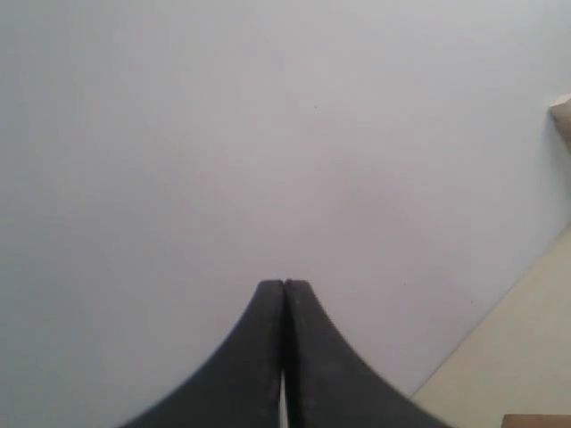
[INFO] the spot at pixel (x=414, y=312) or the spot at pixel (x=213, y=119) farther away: the spot at pixel (x=414, y=312)
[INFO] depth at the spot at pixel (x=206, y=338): 69.2 cm
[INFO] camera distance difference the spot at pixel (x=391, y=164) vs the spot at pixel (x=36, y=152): 19.0 cm
